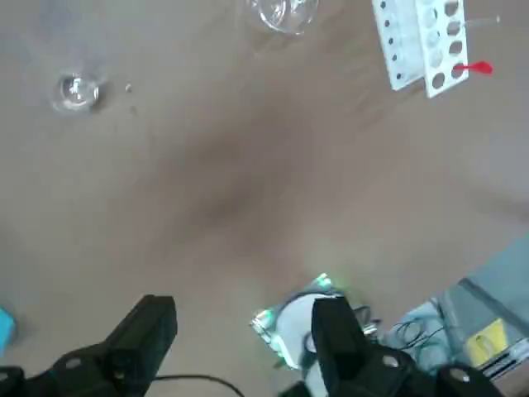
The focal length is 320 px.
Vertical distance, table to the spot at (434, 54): 3.8 inches
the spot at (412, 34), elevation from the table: 1.6 inches
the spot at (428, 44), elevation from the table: 3.8 inches
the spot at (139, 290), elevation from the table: 0.0 inches
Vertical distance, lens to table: 20.2 inches
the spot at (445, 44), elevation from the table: 3.9 inches
